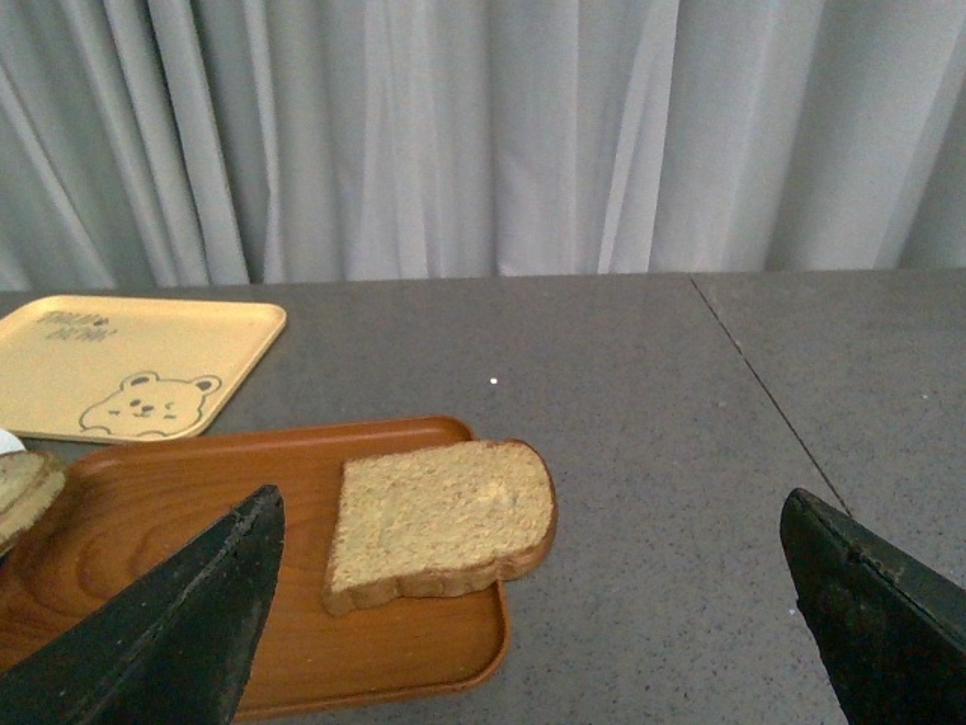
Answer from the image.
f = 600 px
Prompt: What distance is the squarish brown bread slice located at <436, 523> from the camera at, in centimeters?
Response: 37.1 centimeters

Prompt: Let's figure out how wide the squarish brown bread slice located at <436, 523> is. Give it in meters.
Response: 0.139 meters

